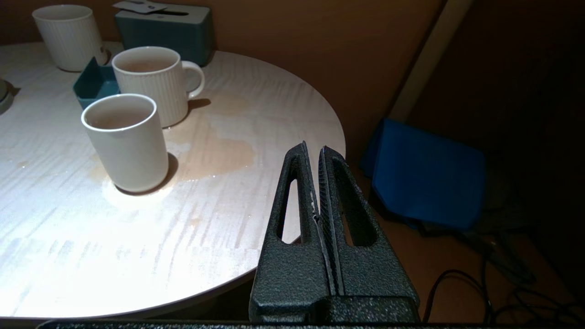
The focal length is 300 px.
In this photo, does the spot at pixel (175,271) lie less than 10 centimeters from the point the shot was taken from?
no
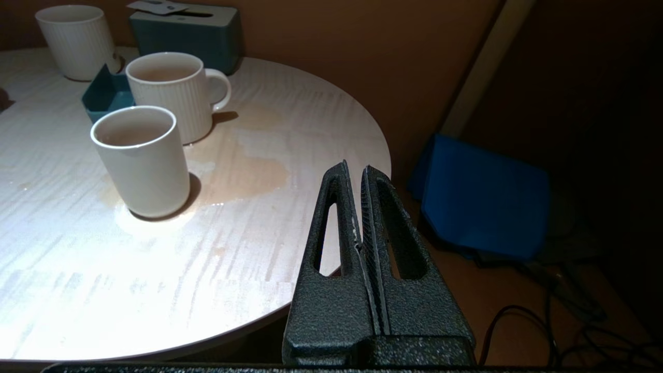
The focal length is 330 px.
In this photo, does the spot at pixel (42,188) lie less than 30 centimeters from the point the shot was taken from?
no
